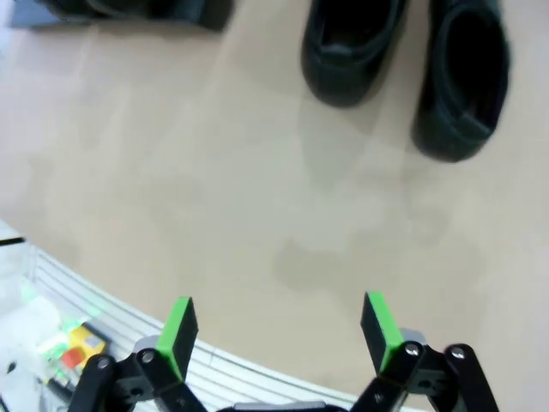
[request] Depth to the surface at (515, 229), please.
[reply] The depth of the surface at (515, 229) is 26.1 cm.
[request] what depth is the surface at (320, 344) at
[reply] The camera sees the surface at (320, 344) at a depth of 31.3 cm.
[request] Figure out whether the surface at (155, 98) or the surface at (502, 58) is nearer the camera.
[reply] Between the surface at (155, 98) and the surface at (502, 58), the nearer to the camera turns out to be the surface at (502, 58).
